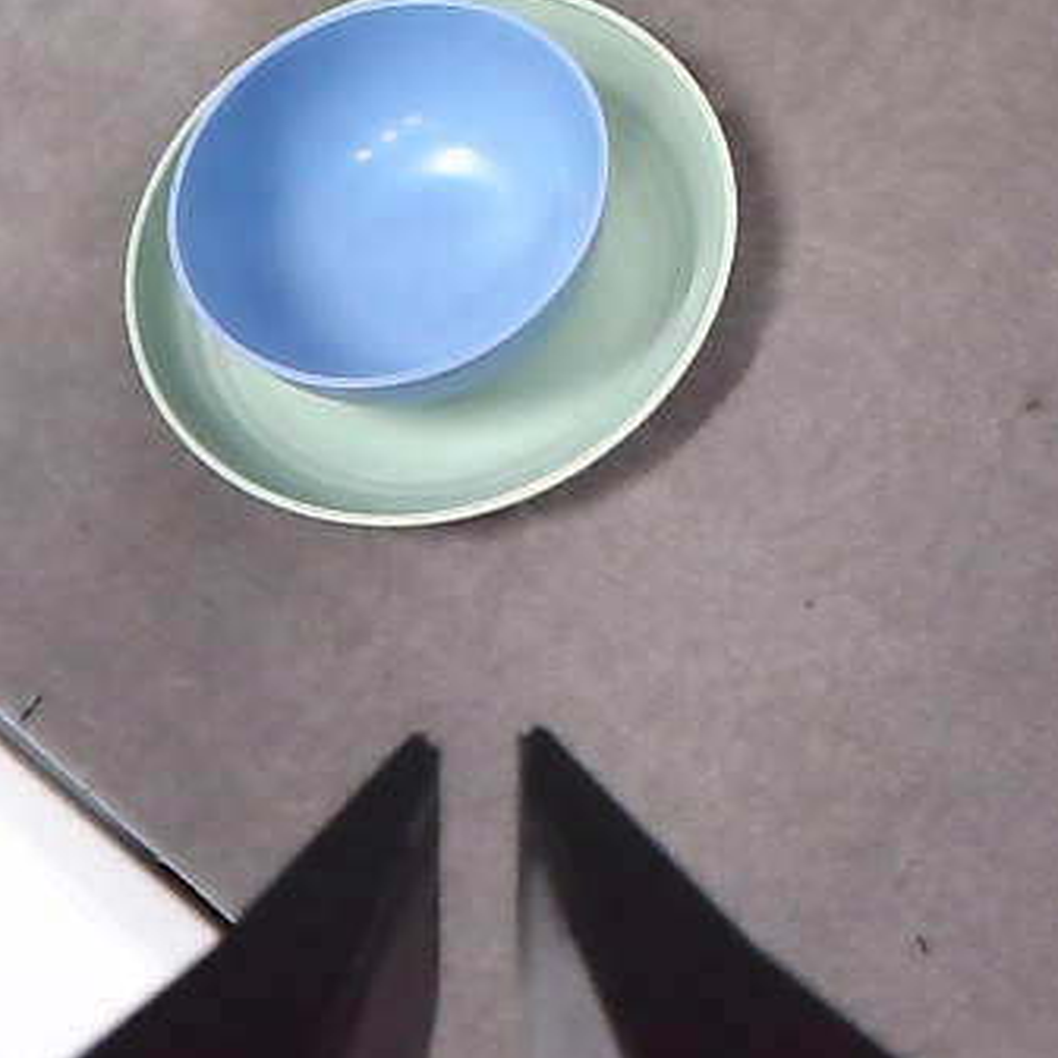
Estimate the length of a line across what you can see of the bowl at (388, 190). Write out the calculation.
Actual size ~ 12.8 cm
Edge pixels: (305, 383), (474, 3)
Size in the image = sqrt((474 - 305)**2 + (383 - 3)**2) = 416 px
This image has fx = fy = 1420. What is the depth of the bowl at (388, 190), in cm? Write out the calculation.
Depth = focal length * actual size / size in the image = 1420 * 12.8 / 416 = 43.7 cm
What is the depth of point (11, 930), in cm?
41.4
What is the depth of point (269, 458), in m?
0.448
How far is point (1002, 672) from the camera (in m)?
0.386
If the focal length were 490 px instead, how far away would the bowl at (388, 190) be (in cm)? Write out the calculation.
Depth = focal length * actual size / size in the image = 490 * 12.8 / 416 = 15.1 cm
